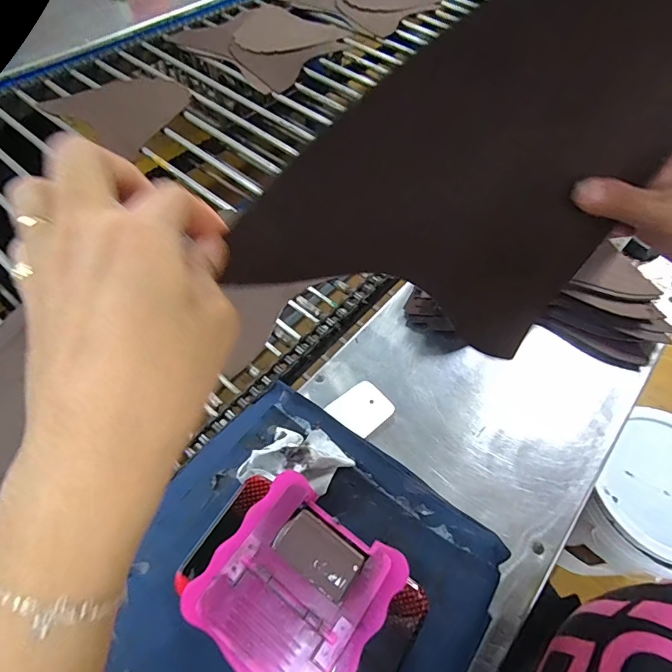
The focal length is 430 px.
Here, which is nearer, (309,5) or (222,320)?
(222,320)

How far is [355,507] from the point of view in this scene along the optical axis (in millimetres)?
411

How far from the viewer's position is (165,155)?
2.494ft

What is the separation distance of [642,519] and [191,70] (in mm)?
1246

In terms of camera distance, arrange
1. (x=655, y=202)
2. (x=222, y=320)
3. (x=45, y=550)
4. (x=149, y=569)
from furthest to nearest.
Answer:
(x=149, y=569)
(x=655, y=202)
(x=222, y=320)
(x=45, y=550)

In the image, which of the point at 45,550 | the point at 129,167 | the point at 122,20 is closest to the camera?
the point at 45,550

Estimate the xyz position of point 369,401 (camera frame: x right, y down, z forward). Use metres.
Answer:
(0.037, 0.073, 0.475)

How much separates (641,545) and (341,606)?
0.775 meters

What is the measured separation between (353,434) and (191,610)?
0.229 meters

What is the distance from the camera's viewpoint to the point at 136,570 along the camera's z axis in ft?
1.185

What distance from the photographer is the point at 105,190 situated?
0.162 m

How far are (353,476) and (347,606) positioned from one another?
169 mm

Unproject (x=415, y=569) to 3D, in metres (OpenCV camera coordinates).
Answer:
(0.072, 0.210, 0.384)

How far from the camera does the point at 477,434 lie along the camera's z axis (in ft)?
1.505

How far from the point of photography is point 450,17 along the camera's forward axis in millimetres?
1092

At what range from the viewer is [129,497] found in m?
0.127

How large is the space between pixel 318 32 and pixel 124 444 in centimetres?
115.1

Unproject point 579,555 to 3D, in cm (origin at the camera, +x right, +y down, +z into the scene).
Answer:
(53.4, 48.1, 93.4)

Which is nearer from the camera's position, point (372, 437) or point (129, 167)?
point (129, 167)

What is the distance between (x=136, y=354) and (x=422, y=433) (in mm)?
378

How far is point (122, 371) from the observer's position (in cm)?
13.0

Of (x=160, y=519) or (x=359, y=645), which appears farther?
(x=160, y=519)

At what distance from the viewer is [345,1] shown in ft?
3.551
